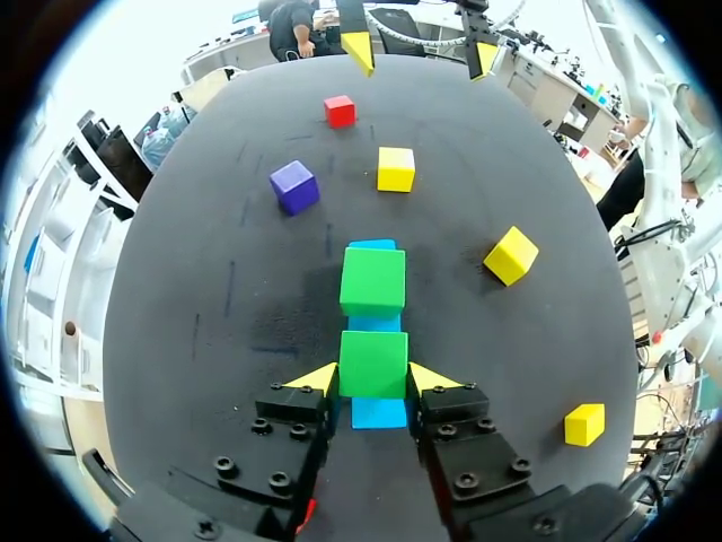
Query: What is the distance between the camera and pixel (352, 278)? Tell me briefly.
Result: 11.3 centimeters from the camera.
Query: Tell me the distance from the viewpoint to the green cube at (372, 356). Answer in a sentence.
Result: It's 9.6 centimeters away.
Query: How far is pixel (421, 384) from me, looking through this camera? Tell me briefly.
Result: Around 8.4 centimeters.
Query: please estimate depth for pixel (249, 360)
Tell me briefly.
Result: Estimated at 15.0 centimeters.
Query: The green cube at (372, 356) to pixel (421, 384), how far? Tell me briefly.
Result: Roughly 2.4 centimeters.
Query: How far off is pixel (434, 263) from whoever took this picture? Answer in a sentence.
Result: I'd say 18.3 centimeters.
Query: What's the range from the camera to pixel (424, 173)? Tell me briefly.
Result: Looks like 22.1 centimeters.
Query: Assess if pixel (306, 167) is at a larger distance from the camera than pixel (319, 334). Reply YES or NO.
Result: YES.
